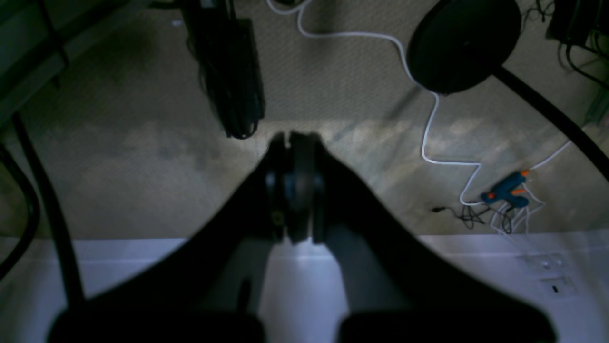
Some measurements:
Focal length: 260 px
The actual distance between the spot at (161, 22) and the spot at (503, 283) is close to 1.44 metres.
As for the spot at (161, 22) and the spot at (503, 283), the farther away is the spot at (503, 283).
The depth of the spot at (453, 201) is 0.96 metres.
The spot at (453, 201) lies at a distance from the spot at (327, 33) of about 0.77 metres.
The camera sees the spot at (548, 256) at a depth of 1.14 metres.
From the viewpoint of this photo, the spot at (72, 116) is 0.61 metres away.
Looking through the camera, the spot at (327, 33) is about 0.53 metres away.
